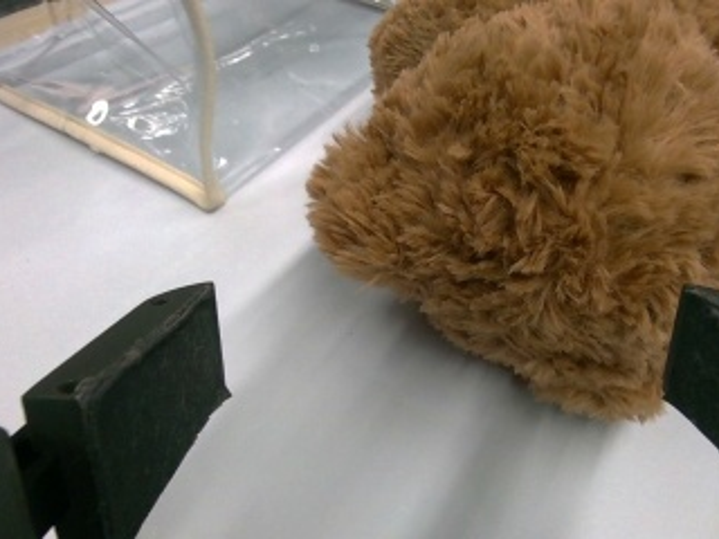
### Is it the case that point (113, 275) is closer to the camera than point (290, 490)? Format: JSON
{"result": false}

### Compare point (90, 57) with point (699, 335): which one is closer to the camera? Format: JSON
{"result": "point (699, 335)"}

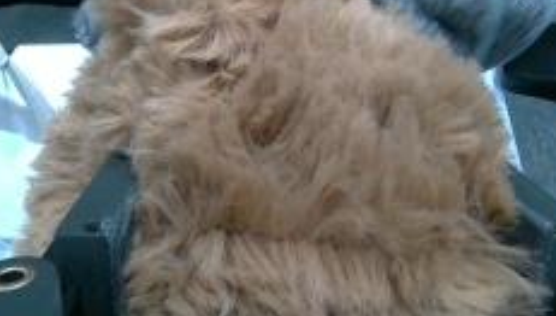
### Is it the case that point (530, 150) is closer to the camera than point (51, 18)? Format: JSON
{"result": true}

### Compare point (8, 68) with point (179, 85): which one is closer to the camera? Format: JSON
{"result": "point (179, 85)"}

